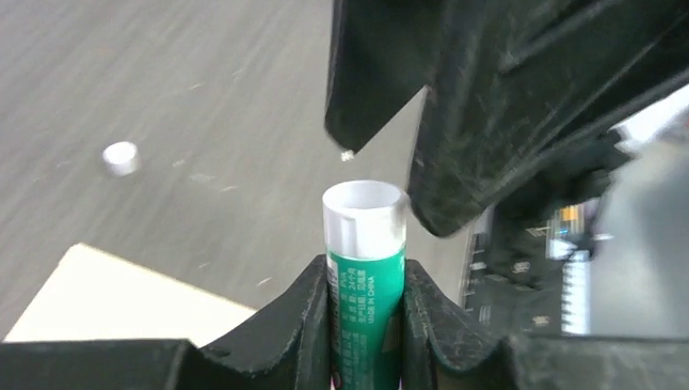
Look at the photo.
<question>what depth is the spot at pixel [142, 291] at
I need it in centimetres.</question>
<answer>36.2 cm</answer>
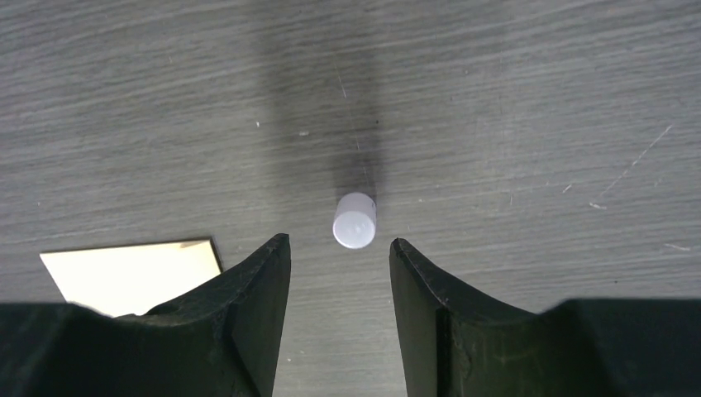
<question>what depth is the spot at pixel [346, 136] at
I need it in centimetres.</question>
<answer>16.4 cm</answer>
